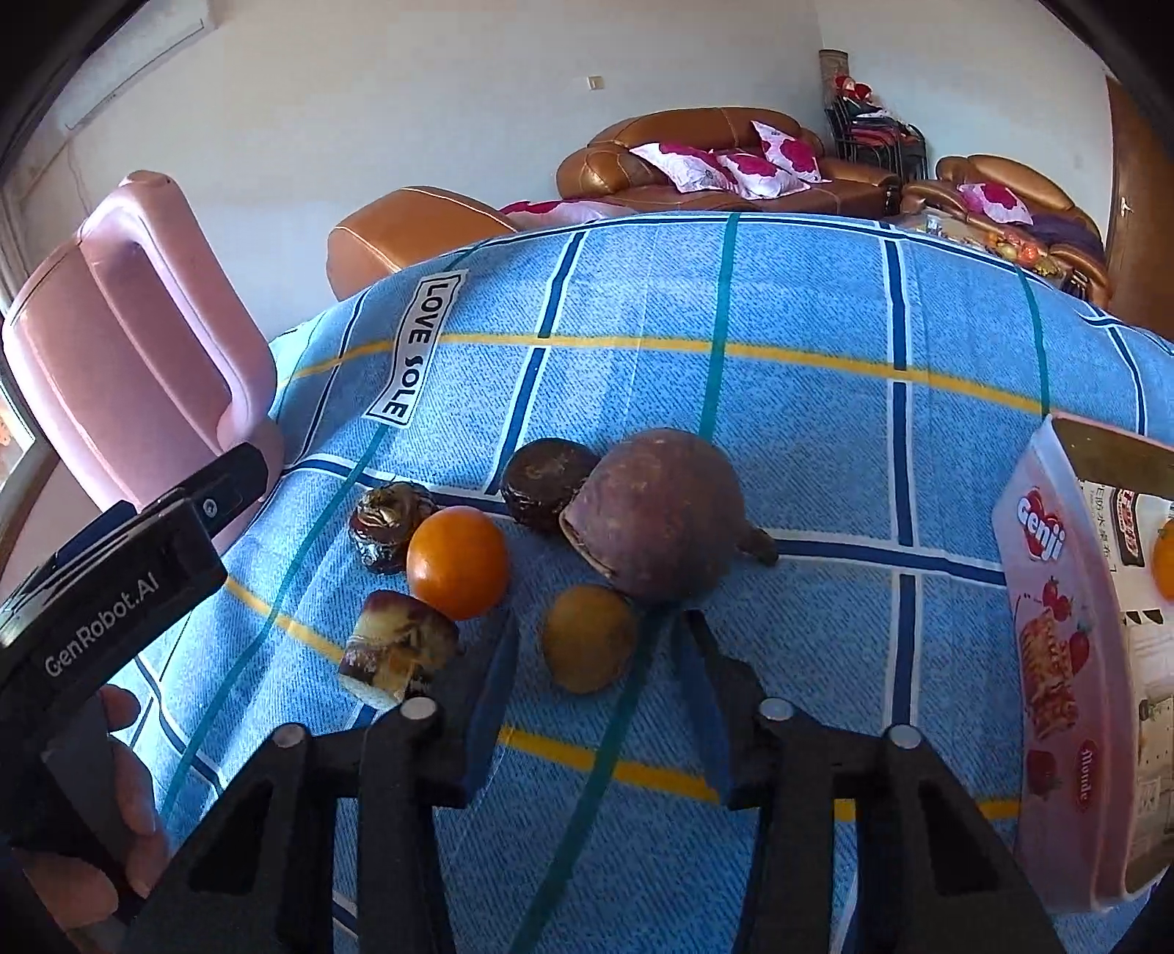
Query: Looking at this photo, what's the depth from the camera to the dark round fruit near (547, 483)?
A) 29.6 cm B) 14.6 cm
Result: B) 14.6 cm
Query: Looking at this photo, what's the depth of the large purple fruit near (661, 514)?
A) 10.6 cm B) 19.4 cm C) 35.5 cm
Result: A) 10.6 cm
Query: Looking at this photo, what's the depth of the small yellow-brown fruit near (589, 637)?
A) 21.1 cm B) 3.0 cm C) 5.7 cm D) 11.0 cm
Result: D) 11.0 cm
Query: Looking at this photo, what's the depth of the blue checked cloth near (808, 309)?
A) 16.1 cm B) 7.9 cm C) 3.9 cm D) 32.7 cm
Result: A) 16.1 cm
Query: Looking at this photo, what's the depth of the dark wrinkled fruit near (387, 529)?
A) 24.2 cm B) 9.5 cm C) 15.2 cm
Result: C) 15.2 cm
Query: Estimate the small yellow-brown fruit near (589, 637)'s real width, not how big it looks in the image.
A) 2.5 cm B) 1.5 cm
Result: A) 2.5 cm
